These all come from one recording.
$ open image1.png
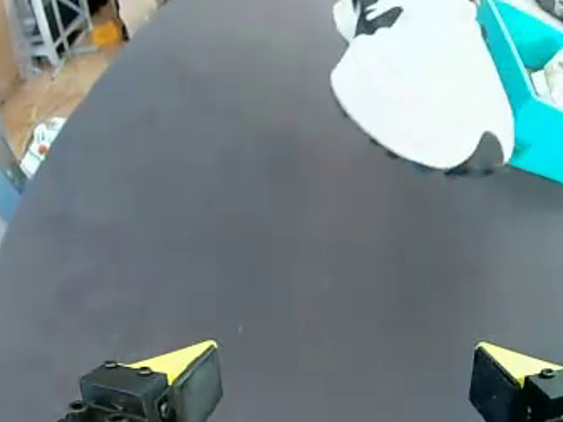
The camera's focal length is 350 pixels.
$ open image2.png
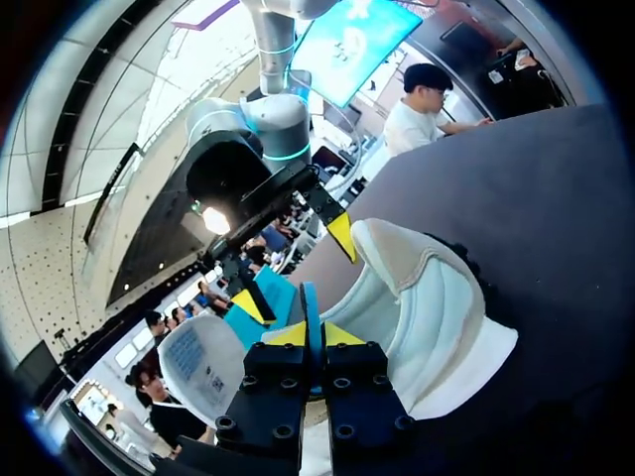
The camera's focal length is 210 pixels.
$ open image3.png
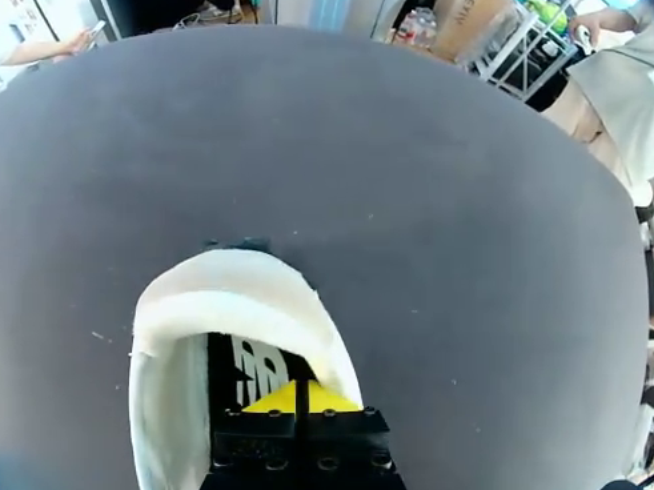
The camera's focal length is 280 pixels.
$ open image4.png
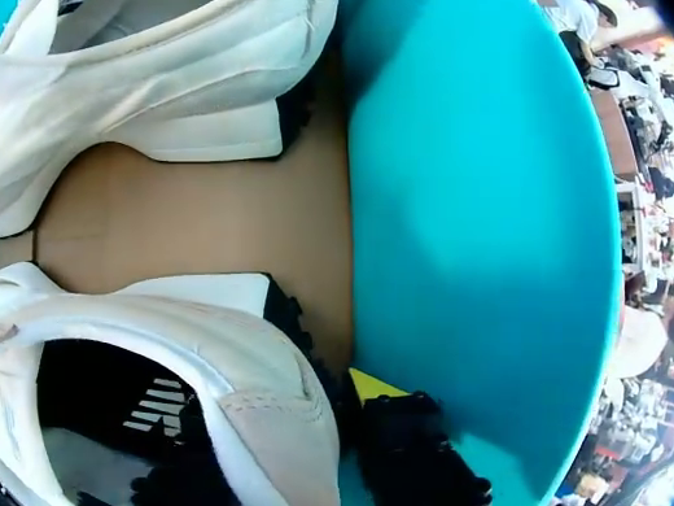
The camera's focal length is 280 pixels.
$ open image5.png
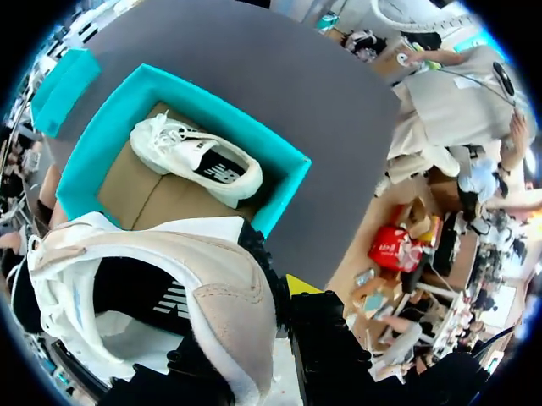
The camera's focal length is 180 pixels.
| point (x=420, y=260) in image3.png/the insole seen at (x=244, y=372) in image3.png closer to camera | The insole seen at (x=244, y=372) in image3.png. |
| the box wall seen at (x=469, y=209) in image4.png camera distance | 7.3 cm. |
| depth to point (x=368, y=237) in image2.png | 10.3 cm. |
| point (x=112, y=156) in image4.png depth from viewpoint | 11.3 cm. |
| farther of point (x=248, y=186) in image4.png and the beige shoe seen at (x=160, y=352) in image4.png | Point (x=248, y=186) in image4.png. |
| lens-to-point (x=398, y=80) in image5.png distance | 124.3 cm. |
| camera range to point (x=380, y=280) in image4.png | 12.7 cm. |
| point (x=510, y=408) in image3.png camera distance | 17.6 cm. |
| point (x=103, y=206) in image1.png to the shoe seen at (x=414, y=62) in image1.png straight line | 37.6 cm. |
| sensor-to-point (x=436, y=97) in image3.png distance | 25.4 cm. |
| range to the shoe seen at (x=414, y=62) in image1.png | 19.3 cm. |
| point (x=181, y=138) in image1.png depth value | 45.7 cm. |
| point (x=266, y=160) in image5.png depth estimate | 31.4 cm. |
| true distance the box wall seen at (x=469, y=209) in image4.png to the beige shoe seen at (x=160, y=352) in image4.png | 9.3 cm. |
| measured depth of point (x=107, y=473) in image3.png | 10.7 cm. |
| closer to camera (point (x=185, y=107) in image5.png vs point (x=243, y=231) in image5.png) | Point (x=243, y=231) in image5.png. |
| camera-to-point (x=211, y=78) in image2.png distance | 380.9 cm. |
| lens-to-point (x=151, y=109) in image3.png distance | 19.7 cm. |
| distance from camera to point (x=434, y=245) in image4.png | 9.0 cm. |
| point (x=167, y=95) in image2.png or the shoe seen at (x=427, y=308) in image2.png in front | The shoe seen at (x=427, y=308) in image2.png. |
